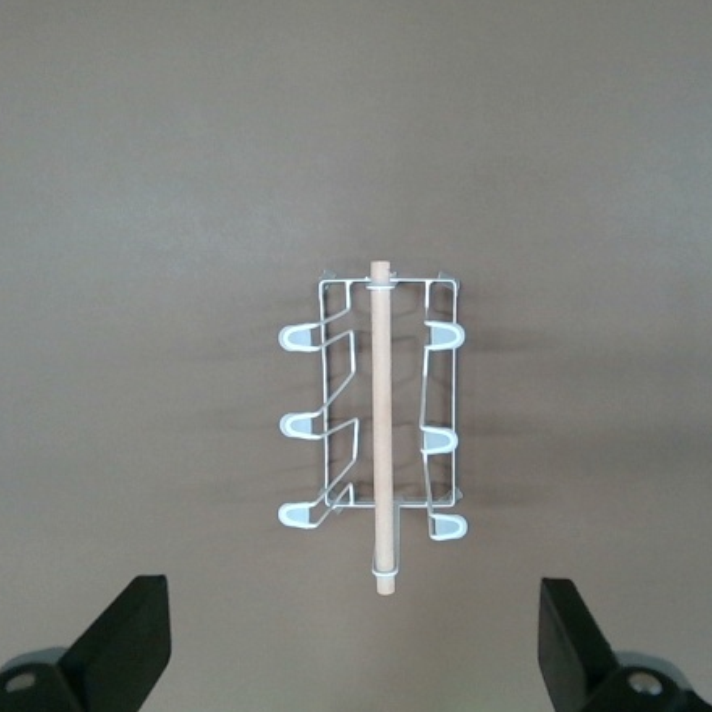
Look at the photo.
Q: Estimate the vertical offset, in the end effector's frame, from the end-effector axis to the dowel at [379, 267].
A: It's 115 mm up in the gripper's frame.
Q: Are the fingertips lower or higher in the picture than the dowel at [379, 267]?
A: In the picture, the fingertips appear lower than the dowel at [379, 267].
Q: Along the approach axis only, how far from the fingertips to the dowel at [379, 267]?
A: About 286 mm, forward only.
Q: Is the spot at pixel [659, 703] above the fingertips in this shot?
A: No.
